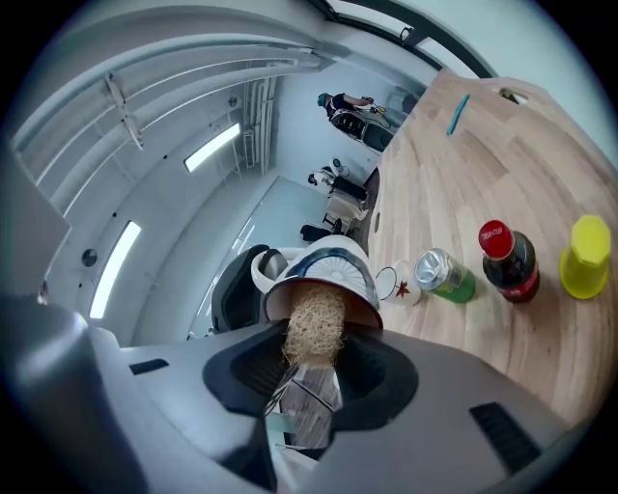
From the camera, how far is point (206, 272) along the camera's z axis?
2539 mm

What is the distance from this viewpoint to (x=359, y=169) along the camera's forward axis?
10.436ft

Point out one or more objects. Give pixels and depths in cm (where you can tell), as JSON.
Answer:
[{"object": "green can", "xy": [445, 276], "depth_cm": 15.4}, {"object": "scrubber", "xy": [313, 329], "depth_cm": 8.3}, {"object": "upright cola bottle", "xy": [506, 259]}, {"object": "cup", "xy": [333, 270], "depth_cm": 10.1}, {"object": "yellow container", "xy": [585, 256]}]

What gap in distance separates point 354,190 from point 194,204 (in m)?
3.566

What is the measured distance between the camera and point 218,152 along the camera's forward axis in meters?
2.395

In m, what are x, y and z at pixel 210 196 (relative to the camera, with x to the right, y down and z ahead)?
(-2.396, -1.264, 2.991)

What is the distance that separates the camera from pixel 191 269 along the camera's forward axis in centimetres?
243.4

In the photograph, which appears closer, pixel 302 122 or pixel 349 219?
pixel 302 122

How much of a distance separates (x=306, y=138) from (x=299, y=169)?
35.03 inches

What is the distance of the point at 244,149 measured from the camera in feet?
9.437

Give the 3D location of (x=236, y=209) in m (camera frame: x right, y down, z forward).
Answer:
(-1.748, -0.915, 3.133)

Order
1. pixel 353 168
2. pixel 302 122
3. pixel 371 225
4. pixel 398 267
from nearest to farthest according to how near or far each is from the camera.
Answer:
pixel 398 267 < pixel 371 225 < pixel 302 122 < pixel 353 168

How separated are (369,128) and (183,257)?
12.487 feet

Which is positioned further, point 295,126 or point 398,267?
point 295,126

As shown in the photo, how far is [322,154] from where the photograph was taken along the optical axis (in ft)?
10.276

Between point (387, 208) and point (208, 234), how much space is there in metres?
3.336

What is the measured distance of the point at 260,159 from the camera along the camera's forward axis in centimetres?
331.8

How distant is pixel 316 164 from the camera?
11.149 feet
